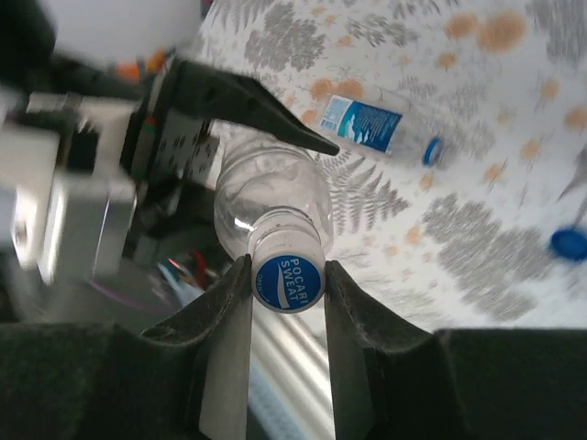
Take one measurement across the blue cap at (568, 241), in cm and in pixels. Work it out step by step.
True size ≈ 2.7 cm
Edge pixels: (568, 226), (568, 258)
Size in pixels = 258 - 226 = 32 px
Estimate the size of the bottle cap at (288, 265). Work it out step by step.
True size ≈ 3.6 cm
Edge pixels: (288, 222), (288, 313)
Size in pixels = 313 - 222 = 91 px
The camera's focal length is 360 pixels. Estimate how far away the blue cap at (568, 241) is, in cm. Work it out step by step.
Distance = focal length * true size / size in pixels = 360 * 2.7 / 32 = 30.4 cm
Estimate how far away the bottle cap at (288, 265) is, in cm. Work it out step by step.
Distance = focal length * true size / size in pixels = 360 * 3.6 / 91 = 14.2 cm
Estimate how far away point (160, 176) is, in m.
0.182
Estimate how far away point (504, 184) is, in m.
0.336
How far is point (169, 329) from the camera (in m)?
0.075
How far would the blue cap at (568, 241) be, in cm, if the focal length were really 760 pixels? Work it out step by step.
Distance = focal length * true size / size in pixels = 760 * 2.7 / 32 = 64.1 cm
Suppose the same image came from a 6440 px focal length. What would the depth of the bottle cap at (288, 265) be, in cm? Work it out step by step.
Distance = focal length * true size / size in pixels = 6440 * 3.6 / 91 = 254.8 cm
